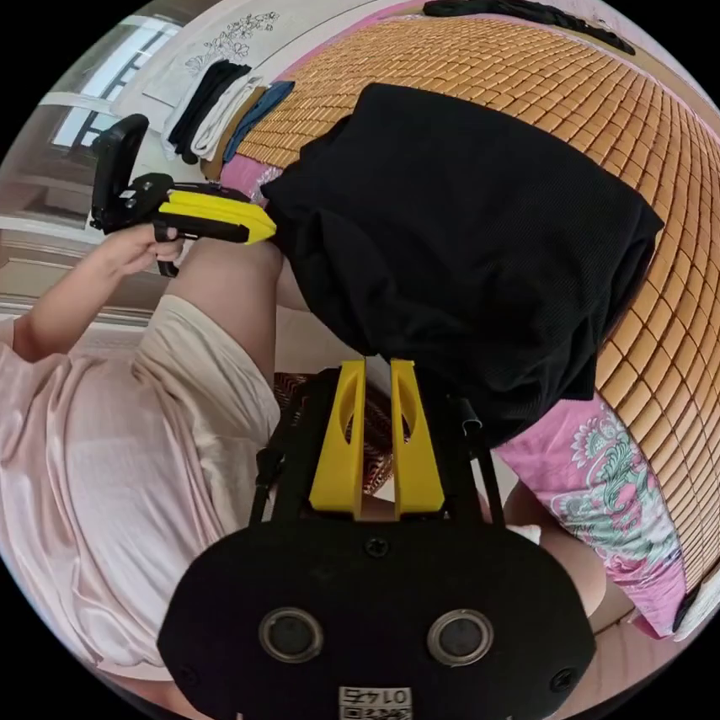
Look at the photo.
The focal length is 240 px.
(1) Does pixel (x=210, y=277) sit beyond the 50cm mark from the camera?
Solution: nope
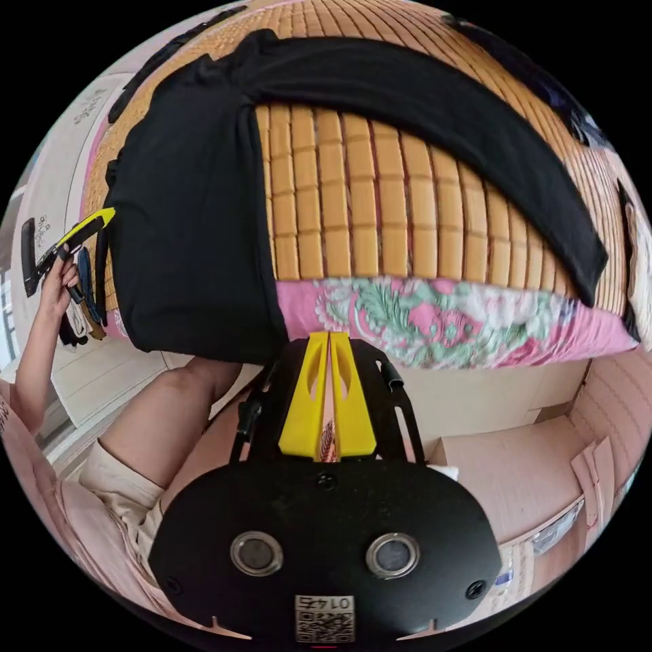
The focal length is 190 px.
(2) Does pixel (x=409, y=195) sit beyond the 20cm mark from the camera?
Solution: nope
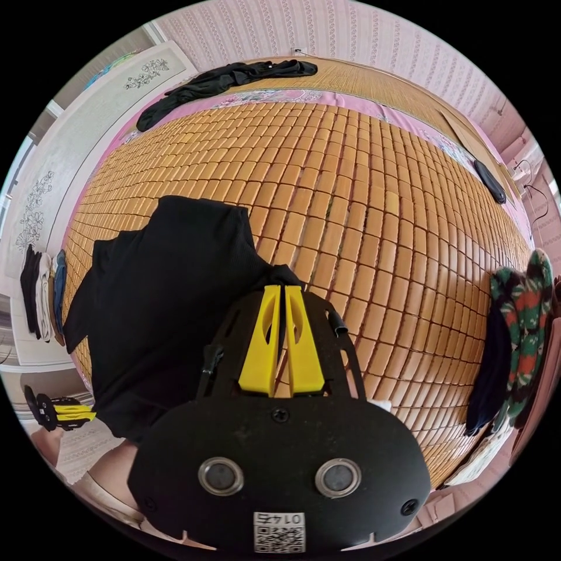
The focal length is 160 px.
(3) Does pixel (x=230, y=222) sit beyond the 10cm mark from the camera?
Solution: yep
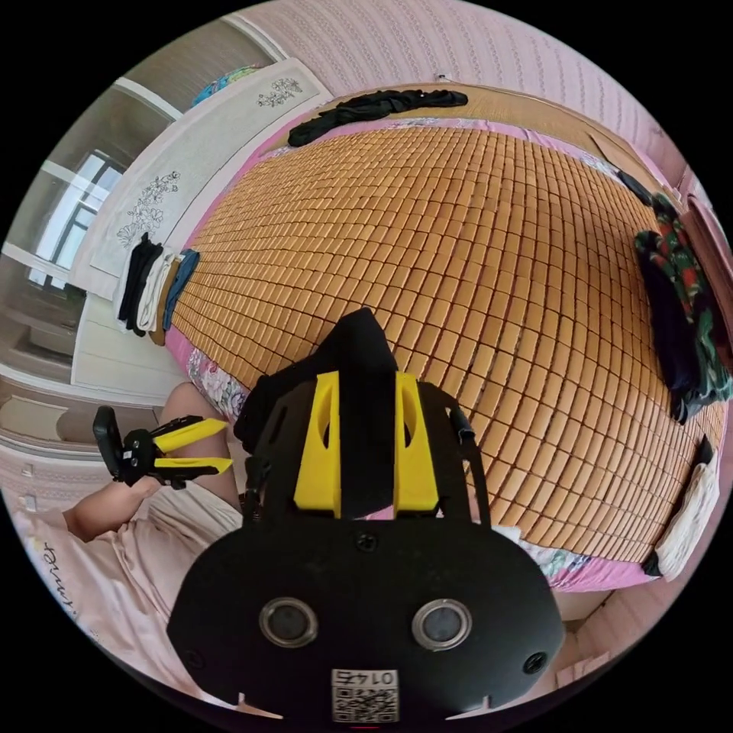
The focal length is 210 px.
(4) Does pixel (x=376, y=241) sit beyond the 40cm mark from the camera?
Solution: nope
